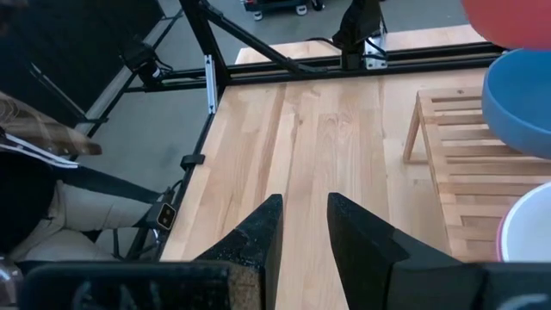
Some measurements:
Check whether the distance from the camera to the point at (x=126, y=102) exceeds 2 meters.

yes

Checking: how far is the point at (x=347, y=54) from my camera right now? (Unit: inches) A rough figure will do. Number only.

27

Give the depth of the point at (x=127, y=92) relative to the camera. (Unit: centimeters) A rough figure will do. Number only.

256

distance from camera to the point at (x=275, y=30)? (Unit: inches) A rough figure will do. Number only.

104

